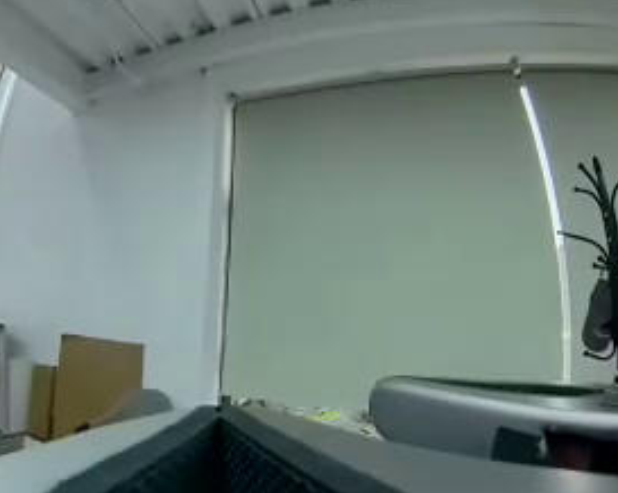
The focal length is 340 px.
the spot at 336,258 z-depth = 183.8 cm
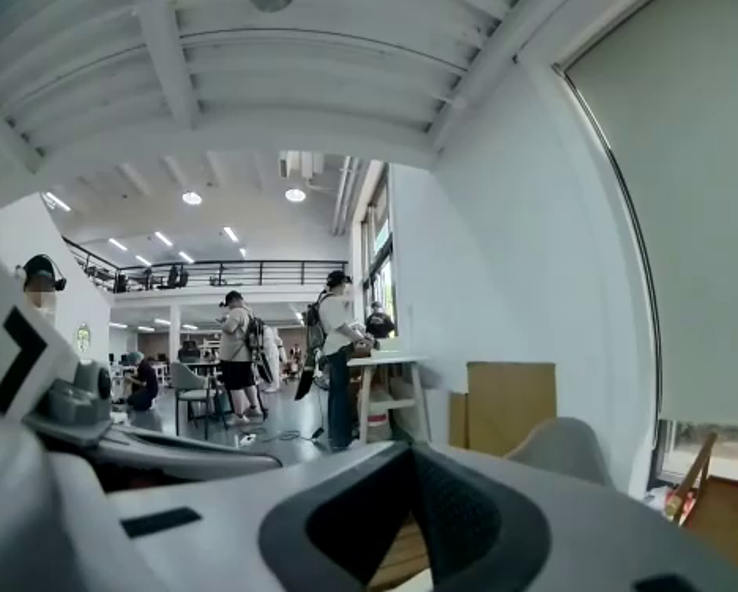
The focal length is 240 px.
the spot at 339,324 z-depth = 205.4 cm
